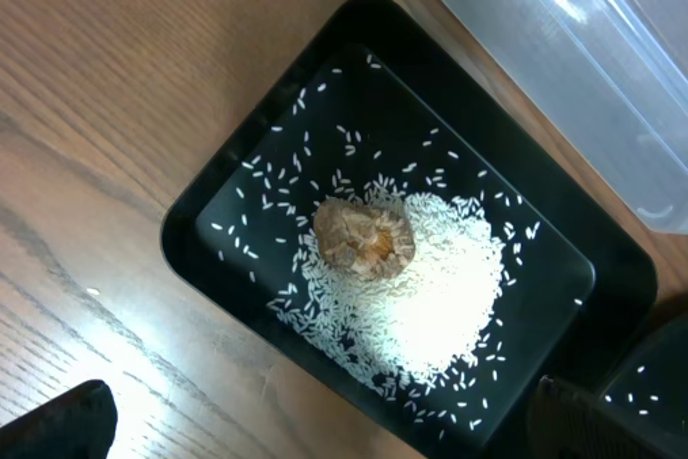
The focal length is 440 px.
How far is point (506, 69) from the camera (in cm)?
29.7
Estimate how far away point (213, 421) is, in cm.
26.8
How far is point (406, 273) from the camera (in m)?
0.287
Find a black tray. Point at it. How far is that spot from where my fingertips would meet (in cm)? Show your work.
Where the fingertips would meet: pixel (318, 401), depth ~ 9.5 cm
Black tray: pixel (399, 93), depth ~ 28.3 cm
Forward = object depth - fingertip depth = 28.3 - 9.5 = 18.8 cm
Right of the fingertips ~ 5.0 cm
Down from the fingertips ~ -13.1 cm
Total distance = sqrt(forward**2 + right**2 + down**2) = sqrt(18.8**2 + 5.0**2 + (-13.1)**2) = 23.5 cm
